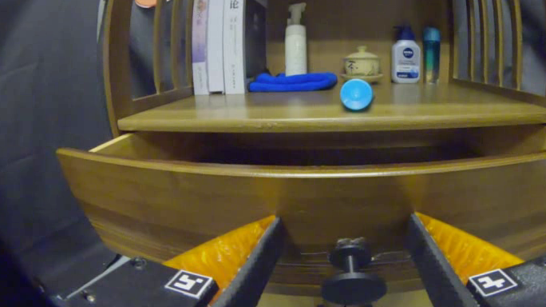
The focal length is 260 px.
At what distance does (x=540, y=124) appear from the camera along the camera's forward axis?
171mm

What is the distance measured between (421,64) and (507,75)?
0.230m

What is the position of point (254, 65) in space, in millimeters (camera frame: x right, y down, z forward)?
(-43, -187, 467)

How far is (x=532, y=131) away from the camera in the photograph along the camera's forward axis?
0.185 metres

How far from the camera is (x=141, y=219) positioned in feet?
0.632

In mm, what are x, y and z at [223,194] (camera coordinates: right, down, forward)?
(-32, 29, 157)

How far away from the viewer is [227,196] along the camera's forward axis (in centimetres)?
15.7

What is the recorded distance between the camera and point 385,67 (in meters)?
0.487

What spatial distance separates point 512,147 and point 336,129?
0.251 m

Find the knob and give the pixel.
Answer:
[354, 276]

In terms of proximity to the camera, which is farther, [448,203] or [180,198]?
[180,198]

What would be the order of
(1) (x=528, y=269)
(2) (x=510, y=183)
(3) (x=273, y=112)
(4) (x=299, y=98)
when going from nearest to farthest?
1. (1) (x=528, y=269)
2. (2) (x=510, y=183)
3. (3) (x=273, y=112)
4. (4) (x=299, y=98)

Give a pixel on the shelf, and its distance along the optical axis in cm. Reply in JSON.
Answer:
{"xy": [339, 116], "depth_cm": 22.6}

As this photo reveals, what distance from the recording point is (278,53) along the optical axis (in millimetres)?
532

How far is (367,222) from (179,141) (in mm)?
299

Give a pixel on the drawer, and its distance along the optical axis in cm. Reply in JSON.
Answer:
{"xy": [339, 202], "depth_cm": 14.1}

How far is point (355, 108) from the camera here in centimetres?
23.1

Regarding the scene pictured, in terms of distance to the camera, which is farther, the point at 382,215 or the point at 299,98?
the point at 299,98

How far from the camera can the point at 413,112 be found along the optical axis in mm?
218

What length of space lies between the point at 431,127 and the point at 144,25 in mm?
1126
